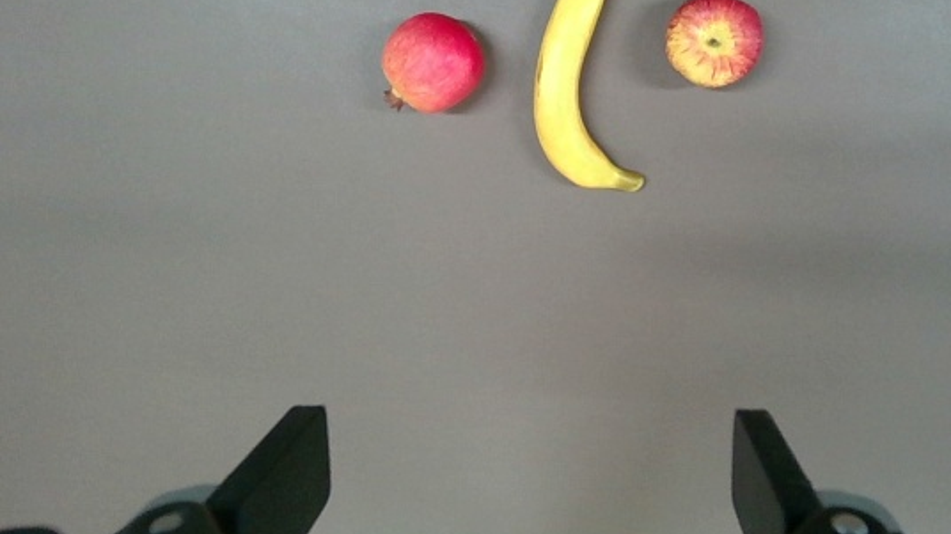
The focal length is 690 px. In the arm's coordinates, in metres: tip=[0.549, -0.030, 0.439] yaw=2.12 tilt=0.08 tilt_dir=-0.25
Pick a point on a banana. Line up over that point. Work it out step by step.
Banana: at (570, 78)
Where the gripper would land: (590, 186)
Offset right in the picture ≈ -0.014 m
Offset up in the picture ≈ 0.091 m
Picture right, in the arm's axes = (cos(yaw), sin(yaw)) = (cos(2.12), sin(2.12)) = (-0.522, 0.853)
Picture up, in the arm's axes = (-sin(yaw), cos(yaw)) = (-0.853, -0.522)
Move = offset right · picture right + offset up · picture up = -0.014 · (-0.522, 0.853) + 0.091 · (-0.853, -0.522) = (-0.070, -0.059) m
New position = tip + move = (0.549, -0.030) + (-0.070, -0.059) = (0.479, -0.089) m
Length of the move = √((-0.070)² + (-0.059)²) = 0.092 m
Lined up before the move (within 0.02 m)? 0.092 ≥ 0.02, so no
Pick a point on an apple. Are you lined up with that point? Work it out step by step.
Apple: at (714, 41)
Where the gripper would land: (590, 186)
Offset right in the picture ≈ 0.097 m
Offset up in the picture ≈ 0.116 m
Picture right, in the arm's axes = (cos(yaw), sin(yaw)) = (cos(2.12), sin(2.12)) = (-0.522, 0.853)
Picture up, in the arm's axes = (-sin(yaw), cos(yaw)) = (-0.853, -0.522)
Move = offset right · picture right + offset up · picture up = 0.097 · (-0.522, 0.853) + 0.116 · (-0.853, -0.522) = (-0.150, 0.022) m
New position = tip + move = (0.549, -0.030) + (-0.150, 0.022) = (0.399, -0.008) m
Length of the move = √((-0.150)² + 0.022²) = 0.152 m
Lined up (within 0.02 m)? 0.152 ≥ 0.02, so no
